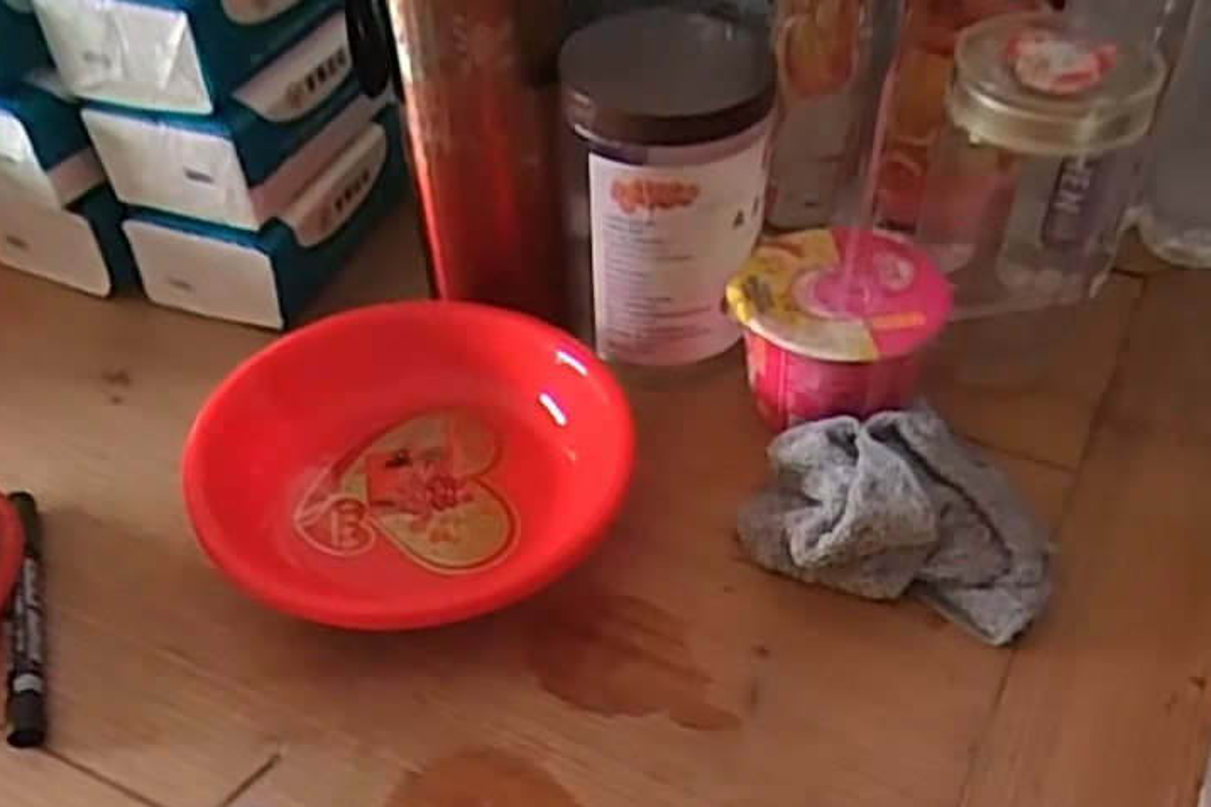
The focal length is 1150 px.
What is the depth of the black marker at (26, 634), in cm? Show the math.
Edges: (26, 492), (26, 748)
Physical span across the view ≈ 10.9 cm
Apparent span = 748 - 492 = 256 px
Depth = focal length × physical span / apparent span = 1150 × 10.9 / 256 = 49.0 cm
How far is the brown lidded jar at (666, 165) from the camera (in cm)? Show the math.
Edges: (666, 6), (666, 368)
Physical span across the view ≈ 17.4 cm
Apparent span = 368 - 6 = 362 px
Depth = focal length × physical span / apparent span = 1150 × 17.4 / 362 = 55.3 cm
